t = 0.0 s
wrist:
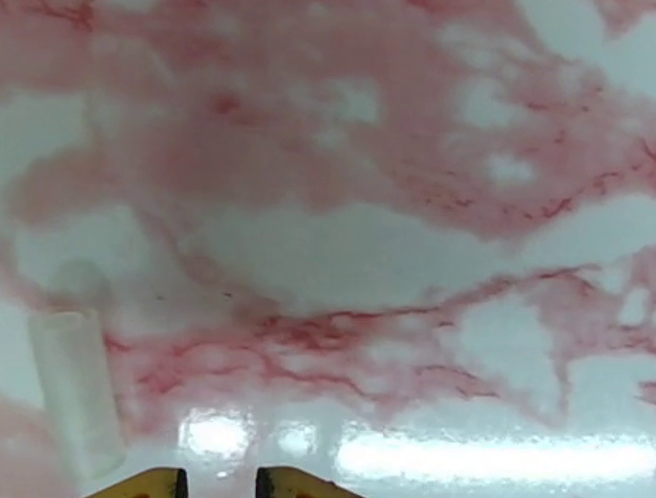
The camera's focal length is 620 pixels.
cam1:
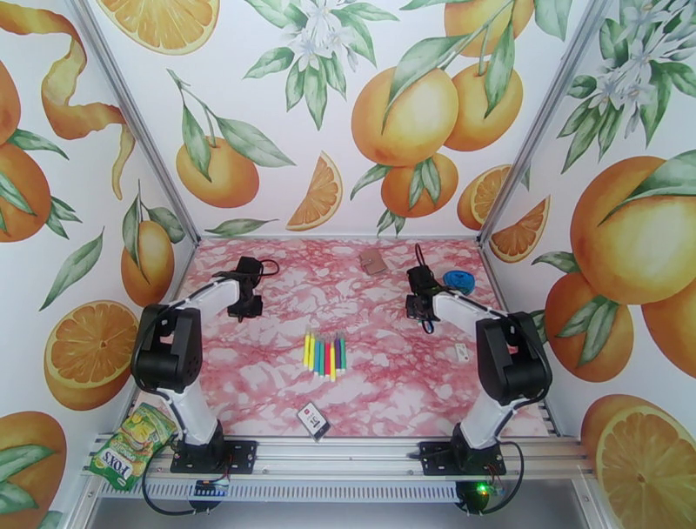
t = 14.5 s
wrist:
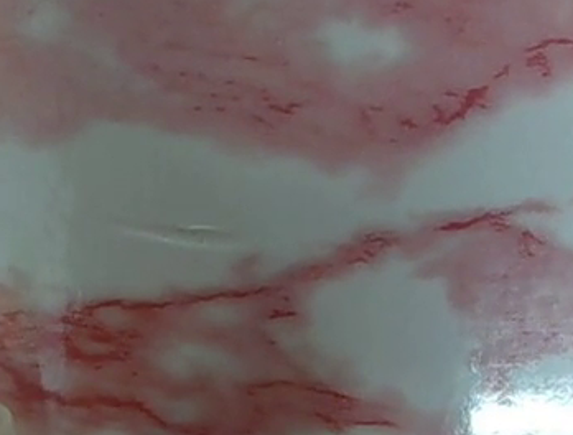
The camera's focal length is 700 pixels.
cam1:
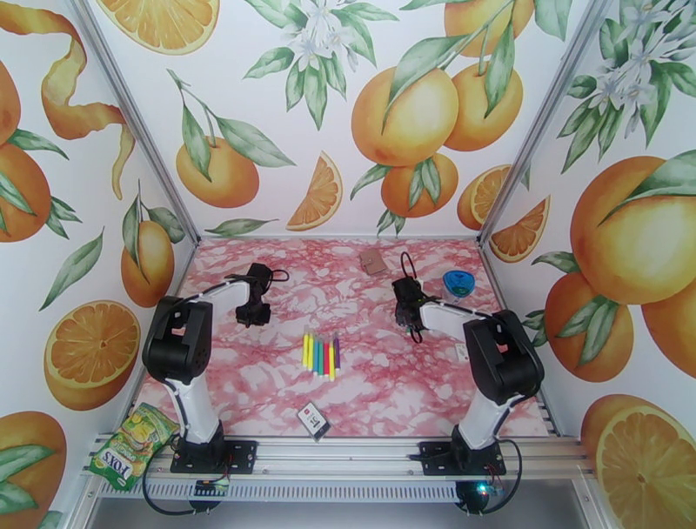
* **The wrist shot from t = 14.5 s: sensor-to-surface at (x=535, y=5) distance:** 6.9 centimetres.
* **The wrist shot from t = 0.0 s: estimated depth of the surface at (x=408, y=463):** 12.9 centimetres.
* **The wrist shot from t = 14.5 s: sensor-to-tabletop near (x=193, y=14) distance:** 7.0 centimetres.
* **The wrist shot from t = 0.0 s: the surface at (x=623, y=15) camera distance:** 10.2 centimetres.
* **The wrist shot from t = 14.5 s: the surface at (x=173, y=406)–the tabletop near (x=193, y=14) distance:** 4.7 centimetres.
